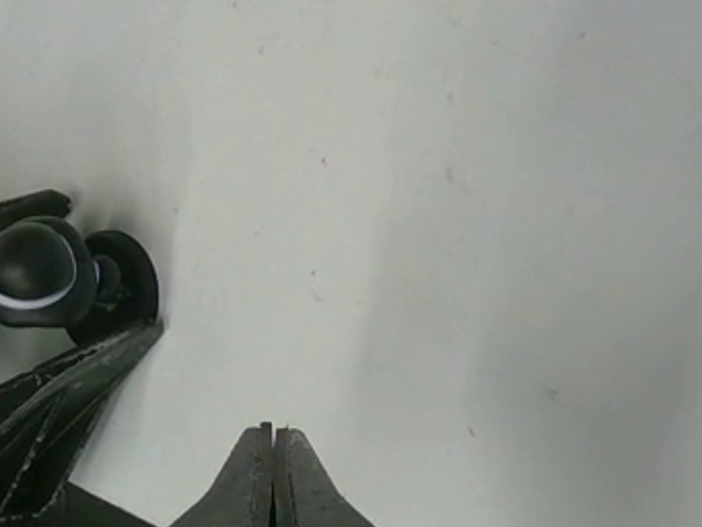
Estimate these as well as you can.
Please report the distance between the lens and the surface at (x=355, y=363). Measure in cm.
Roughly 23.7cm from the viewpoint.
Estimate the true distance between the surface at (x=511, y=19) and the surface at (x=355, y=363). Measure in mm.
The distance is about 102mm.
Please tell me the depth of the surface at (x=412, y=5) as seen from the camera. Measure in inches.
9.2in or so.
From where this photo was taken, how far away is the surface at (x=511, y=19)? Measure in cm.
Somewhere near 22.1cm.
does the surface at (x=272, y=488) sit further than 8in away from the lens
No
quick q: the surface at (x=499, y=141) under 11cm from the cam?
No
